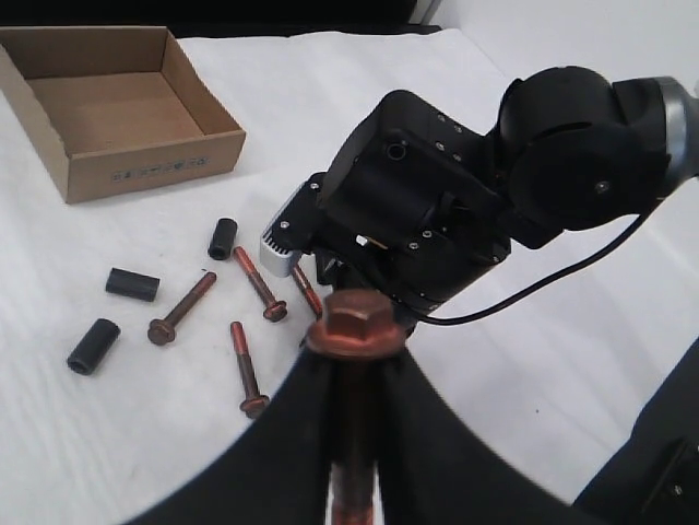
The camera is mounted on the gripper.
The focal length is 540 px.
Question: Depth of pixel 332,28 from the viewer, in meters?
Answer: 0.751 m

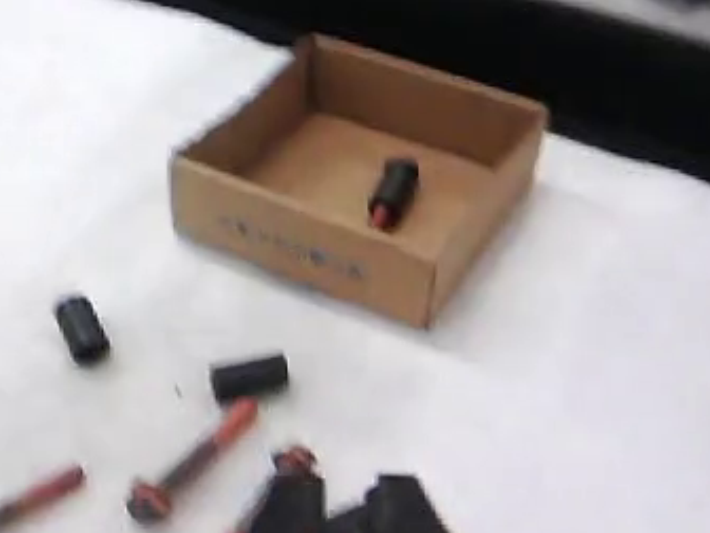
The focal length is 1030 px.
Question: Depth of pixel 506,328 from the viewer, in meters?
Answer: 0.516 m

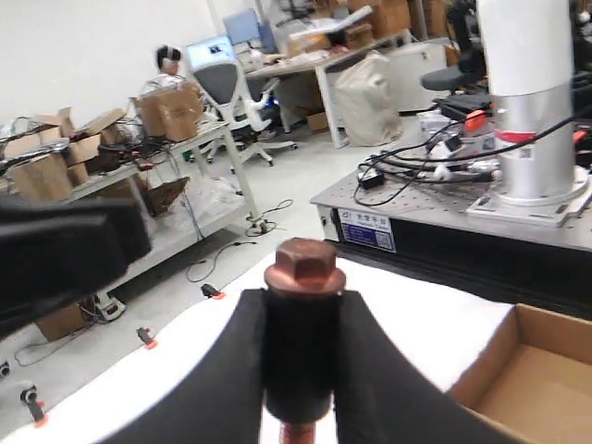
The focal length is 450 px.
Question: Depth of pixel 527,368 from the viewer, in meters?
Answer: 0.465 m

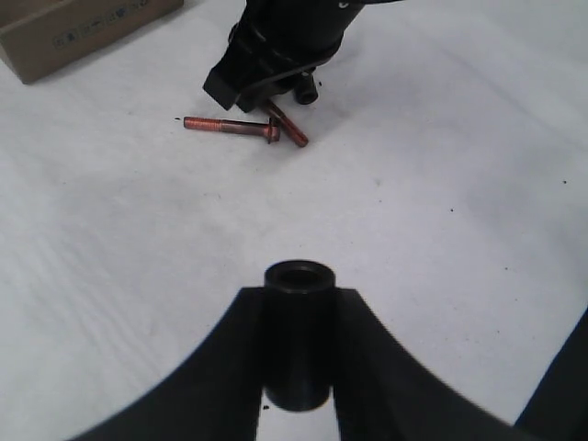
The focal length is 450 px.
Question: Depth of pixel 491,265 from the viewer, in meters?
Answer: 0.334 m

